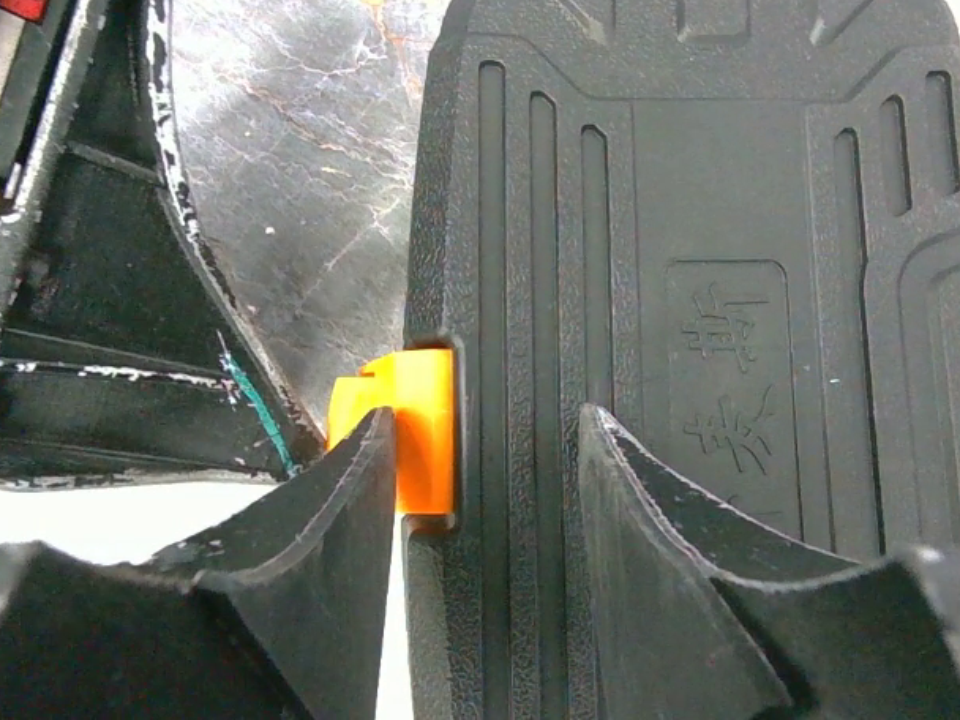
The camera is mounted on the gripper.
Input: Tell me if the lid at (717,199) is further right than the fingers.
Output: Yes
